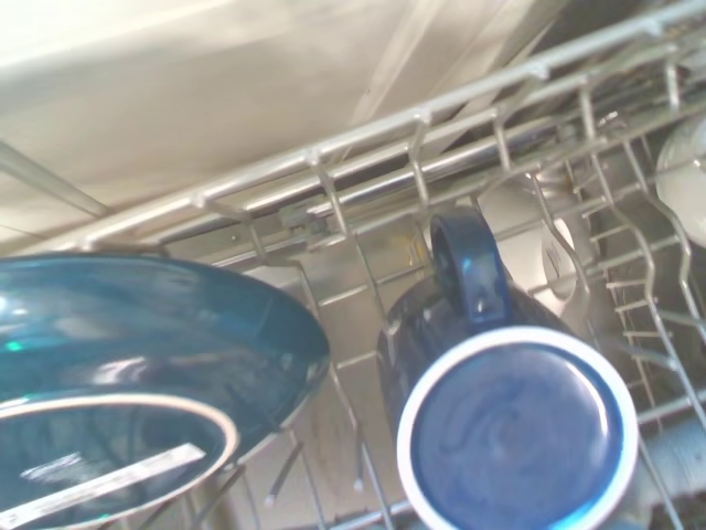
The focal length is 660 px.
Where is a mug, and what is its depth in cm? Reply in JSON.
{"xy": [513, 420], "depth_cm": 23.9}
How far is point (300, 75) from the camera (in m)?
0.408
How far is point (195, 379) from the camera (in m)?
0.218
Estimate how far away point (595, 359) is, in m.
0.230
